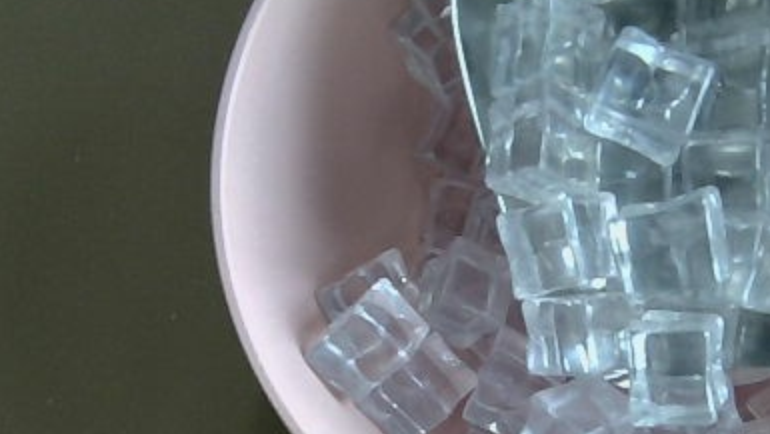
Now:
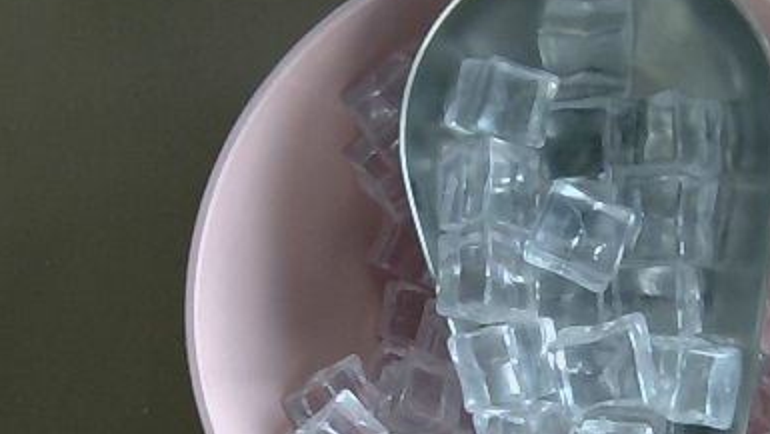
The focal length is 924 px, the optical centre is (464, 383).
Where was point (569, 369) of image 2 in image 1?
[631, 249]
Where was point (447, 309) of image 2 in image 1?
[496, 180]
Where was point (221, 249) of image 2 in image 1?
[253, 113]
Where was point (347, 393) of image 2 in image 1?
[385, 282]
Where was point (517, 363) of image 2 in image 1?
[573, 243]
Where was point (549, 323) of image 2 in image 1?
[610, 198]
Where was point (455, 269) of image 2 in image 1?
[506, 142]
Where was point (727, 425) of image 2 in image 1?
out of view
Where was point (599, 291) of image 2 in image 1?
[667, 163]
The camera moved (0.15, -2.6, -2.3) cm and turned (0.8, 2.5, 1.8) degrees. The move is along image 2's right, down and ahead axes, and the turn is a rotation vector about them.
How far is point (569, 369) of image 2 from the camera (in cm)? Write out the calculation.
Match in image 1: (631, 249)
Lens distortion: small
Corrected for the turn = (631, 249) rotated by (-0.8, -2.5, -1.8) degrees = (585, 259)
Shift in y = 259 - 369 = -110 px
Pixels from centre = 259 - 383 = -124 px
Depth = (focal length * move down - pixels from centre * move ahead) / shift = (924 * (-2.6) - (-124) * (-2.3)) / (-110) = (-2402.4 - 285.2) / (-110) = -2687.6 / (-110) = 24.4 cm
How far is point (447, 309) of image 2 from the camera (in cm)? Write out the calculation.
Match in image 1: (496, 180)
Lens distortion: small
Corrected for the turn = (496, 180) rotated by (-0.8, -2.5, -1.8) degrees = (449, 193)
Shift in y = 193 - 309 = -116 px
Pixels from centre = 193 - 383 = -190 px
Depth = (focal length * move down - pixels from centre * move ahead) / shift = (924 * (-2.6) - (-190) * (-2.3)) / (-116) = (-2402.4 - 437) / (-116) = -2839.4 / (-116) = 24.5 cm
